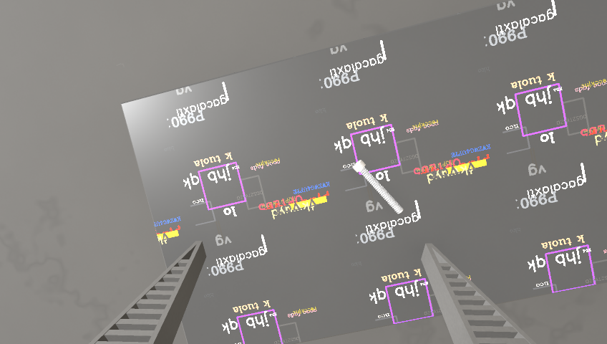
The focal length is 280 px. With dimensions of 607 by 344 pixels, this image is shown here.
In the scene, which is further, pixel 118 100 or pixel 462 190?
pixel 118 100

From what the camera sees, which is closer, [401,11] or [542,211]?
[542,211]

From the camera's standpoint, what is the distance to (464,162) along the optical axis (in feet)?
0.371

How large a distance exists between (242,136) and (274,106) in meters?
0.018

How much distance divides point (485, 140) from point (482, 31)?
4.1 centimetres

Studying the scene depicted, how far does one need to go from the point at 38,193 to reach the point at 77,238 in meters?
0.031

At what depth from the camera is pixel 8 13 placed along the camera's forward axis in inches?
5.69

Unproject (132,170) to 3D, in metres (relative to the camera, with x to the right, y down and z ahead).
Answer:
(-0.089, -0.001, 0.148)

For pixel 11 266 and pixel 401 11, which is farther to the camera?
pixel 11 266

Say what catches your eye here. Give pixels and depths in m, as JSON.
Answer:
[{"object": "box", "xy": [431, 135], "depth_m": 0.113}, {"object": "bolt", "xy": [377, 185], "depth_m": 0.112}]

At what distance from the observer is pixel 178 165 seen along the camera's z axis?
11.9cm

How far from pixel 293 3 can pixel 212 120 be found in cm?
7.1

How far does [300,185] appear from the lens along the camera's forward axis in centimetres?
11.7

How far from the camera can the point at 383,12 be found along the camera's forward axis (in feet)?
0.444

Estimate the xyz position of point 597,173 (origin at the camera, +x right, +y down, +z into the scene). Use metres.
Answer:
(0.115, 0.001, 0.111)

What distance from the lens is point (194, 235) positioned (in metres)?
0.121

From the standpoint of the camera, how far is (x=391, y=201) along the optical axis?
0.112 meters

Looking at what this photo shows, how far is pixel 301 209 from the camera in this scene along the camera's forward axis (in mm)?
118
